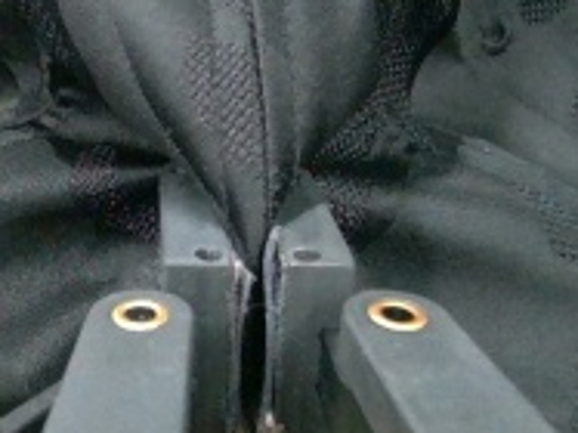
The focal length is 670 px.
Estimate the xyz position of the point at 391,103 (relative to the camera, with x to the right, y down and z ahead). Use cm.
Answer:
(1.8, -2.1, 13.1)

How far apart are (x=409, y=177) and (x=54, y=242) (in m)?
0.063

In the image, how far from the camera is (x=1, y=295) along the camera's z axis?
0.103m

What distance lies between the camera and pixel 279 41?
10.1 cm

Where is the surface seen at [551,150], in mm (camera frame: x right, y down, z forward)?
(54, -14, 153)

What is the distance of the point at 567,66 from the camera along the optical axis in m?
0.161

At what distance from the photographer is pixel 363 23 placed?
0.364 feet

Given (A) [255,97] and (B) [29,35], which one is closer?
(A) [255,97]

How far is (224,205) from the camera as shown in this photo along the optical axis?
0.094m

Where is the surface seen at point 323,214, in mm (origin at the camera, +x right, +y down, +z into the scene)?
(4, 0, 95)

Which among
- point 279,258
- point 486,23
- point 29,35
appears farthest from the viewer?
point 486,23

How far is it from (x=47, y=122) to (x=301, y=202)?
4.9 centimetres

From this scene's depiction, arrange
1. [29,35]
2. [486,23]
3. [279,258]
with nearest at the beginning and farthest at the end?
[279,258], [29,35], [486,23]

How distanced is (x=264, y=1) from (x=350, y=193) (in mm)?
35

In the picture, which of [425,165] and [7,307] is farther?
[425,165]

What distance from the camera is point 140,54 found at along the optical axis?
9.9 cm

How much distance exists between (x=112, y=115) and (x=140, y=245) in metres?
0.023

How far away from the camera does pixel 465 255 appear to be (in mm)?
117

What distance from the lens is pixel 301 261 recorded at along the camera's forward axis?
0.084 meters

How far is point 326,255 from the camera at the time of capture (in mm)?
86

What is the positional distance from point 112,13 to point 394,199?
56mm

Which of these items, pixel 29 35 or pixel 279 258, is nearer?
pixel 279 258
